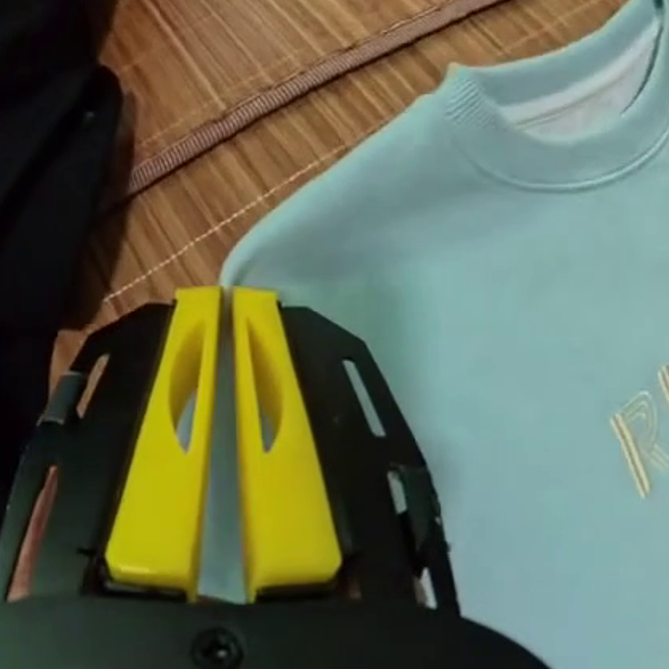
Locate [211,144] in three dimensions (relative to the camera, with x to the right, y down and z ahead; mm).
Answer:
(-62, -102, 220)

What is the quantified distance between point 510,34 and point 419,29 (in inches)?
2.36

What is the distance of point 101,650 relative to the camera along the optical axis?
1.67 inches

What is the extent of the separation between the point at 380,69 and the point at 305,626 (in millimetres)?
258

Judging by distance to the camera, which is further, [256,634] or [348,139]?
[348,139]

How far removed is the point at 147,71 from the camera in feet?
0.74

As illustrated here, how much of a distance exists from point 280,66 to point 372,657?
0.26 meters

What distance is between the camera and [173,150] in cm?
21.8

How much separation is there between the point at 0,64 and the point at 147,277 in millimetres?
138

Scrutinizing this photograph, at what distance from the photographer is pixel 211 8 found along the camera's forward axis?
23.2 cm

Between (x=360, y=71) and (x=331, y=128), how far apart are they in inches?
1.68

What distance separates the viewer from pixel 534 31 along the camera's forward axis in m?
0.23

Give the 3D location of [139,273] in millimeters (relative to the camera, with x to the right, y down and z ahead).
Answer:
(-100, -31, 216)

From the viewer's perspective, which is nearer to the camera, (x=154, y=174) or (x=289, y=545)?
(x=289, y=545)

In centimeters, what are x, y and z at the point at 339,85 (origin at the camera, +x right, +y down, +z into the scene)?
(0.8, -13.6, 22.8)

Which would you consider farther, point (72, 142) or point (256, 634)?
point (72, 142)

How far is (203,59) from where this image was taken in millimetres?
227

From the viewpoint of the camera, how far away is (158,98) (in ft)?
0.73

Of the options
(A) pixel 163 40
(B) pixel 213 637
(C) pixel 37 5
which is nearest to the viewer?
(B) pixel 213 637

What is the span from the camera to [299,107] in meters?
0.23

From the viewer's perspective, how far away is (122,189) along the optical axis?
21.7cm

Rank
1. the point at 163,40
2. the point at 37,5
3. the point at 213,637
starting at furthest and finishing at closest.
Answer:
the point at 163,40 > the point at 37,5 > the point at 213,637

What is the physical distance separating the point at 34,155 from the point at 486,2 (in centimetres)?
27.8
